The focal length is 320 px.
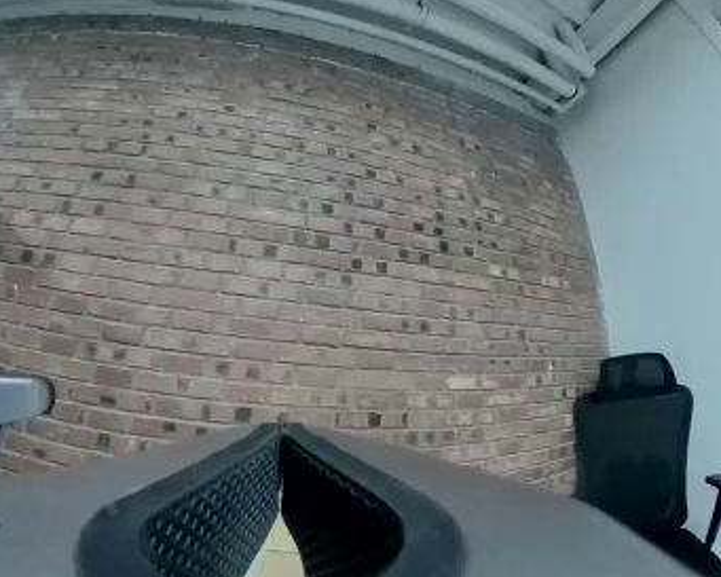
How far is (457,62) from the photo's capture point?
137.8 cm

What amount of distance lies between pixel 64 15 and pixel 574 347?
280.1 cm

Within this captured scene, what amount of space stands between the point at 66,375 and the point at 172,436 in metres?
0.33

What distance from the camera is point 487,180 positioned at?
138.6cm

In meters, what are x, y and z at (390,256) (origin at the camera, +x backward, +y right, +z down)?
(-1.074, 0.100, -0.104)

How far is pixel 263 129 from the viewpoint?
3.286 ft

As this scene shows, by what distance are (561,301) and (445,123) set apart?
0.95 m

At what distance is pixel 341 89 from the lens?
119.7cm

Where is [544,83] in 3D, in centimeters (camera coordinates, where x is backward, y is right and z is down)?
(-145.2, 101.7, -103.7)

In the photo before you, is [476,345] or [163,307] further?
[476,345]

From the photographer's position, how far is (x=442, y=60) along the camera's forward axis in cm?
148.1

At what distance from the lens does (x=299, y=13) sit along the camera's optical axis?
3.544 feet

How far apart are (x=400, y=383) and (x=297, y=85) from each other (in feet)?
3.82

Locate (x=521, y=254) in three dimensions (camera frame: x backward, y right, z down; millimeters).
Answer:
(-1348, 690, -136)

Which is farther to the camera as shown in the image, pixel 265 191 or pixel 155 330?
pixel 265 191

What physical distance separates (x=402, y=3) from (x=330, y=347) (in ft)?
4.60

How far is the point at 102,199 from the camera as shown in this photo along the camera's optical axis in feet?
2.39

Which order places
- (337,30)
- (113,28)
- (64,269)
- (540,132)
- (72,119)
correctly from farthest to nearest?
(540,132) > (337,30) > (113,28) > (72,119) > (64,269)

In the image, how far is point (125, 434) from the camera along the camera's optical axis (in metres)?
0.64

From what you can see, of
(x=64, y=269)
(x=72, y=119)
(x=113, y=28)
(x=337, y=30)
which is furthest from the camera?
(x=337, y=30)

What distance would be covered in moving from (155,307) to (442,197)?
1090 millimetres

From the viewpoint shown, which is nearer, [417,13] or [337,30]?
[417,13]

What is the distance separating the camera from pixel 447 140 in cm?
135.4
